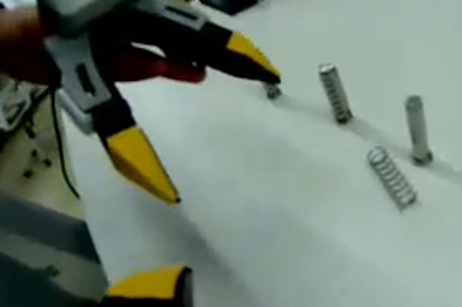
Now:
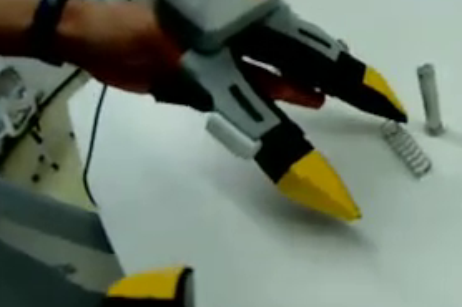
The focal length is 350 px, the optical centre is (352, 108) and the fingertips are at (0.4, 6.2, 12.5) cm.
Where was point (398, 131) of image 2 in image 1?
[385, 160]
